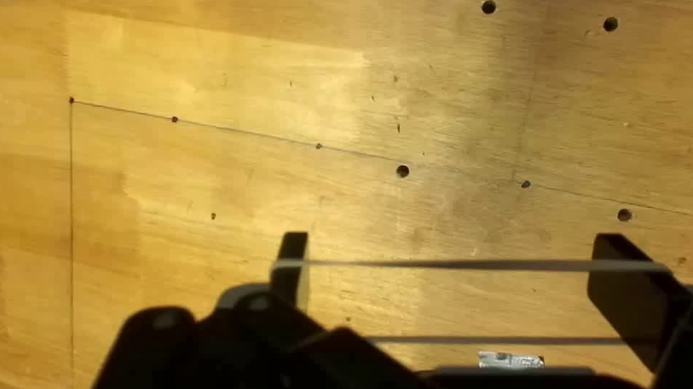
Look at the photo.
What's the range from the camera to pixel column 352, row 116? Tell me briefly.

16.0 in or so.

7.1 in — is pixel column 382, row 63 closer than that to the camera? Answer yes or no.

no

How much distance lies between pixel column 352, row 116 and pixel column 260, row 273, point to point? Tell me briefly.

Roughly 6.4 in in a straight line.

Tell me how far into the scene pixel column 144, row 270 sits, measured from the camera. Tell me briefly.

I'd estimate 19.4 in.

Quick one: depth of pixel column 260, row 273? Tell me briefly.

That's 18.2 in.

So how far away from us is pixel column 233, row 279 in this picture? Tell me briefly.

Roughly 18.5 in from the viewpoint.

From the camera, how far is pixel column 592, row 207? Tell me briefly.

Somewhere near 14.9 in.

